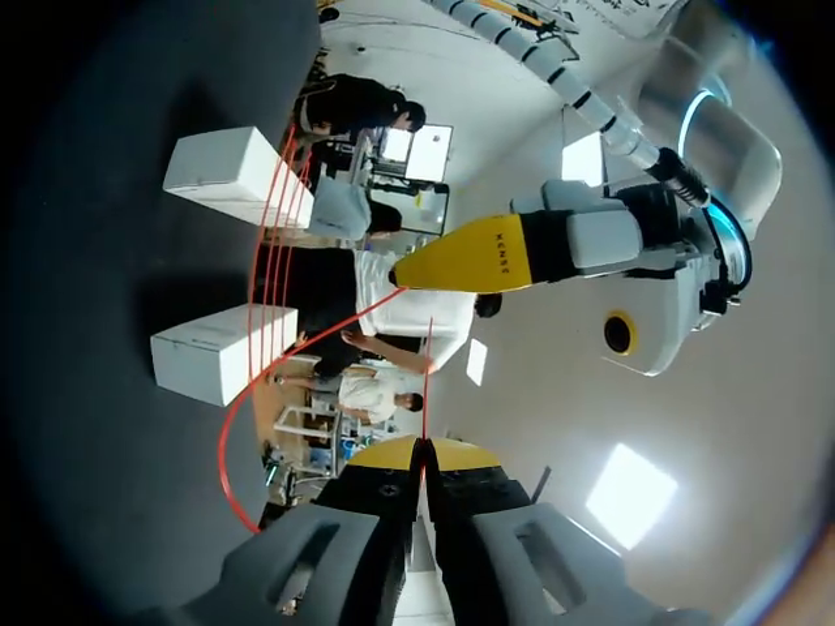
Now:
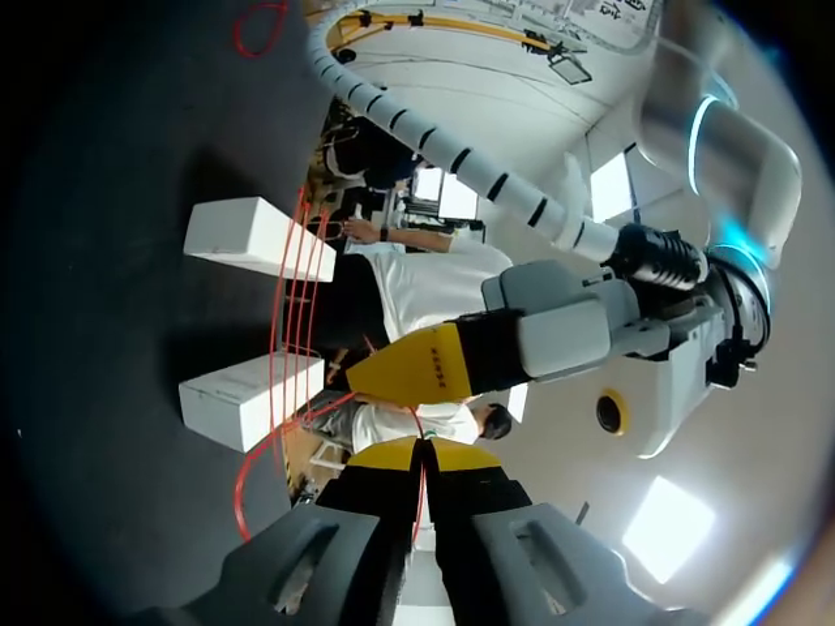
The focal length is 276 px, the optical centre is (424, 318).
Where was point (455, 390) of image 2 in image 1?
[517, 276]
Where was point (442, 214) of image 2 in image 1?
[409, 175]
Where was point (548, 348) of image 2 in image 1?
[594, 244]
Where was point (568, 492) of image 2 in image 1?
[529, 455]
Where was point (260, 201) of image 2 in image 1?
[254, 131]
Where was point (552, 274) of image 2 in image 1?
[587, 190]
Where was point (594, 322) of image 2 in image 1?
[628, 226]
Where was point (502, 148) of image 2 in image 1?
[476, 115]
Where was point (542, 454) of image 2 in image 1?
[502, 417]
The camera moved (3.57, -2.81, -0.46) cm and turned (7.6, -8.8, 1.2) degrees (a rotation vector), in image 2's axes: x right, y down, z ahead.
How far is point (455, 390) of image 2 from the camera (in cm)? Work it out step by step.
Same point in image 1: (517, 276)
Lens distortion: small
Without the rotation = (517, 276) rotated by (-7.6, 8.8, -1.2) degrees = (565, 309)
Disparity in x = 565 - 455 = 110 px
Pixels from centre = 565 - 424 = 141 px
Depth = (focal length × move right - pixels from centre × move ahead) / disparity = (276 × 3.57 - 141 × (-0.46)) / 110 = (985.32 - (-64.86)) / 110 = 1050.18 / 110 = 9.5 cm
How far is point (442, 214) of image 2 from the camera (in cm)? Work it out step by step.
Same point in image 1: (409, 175)
Lens distortion: too large to triangulate
Depth by eye ≈ 241.1 cm
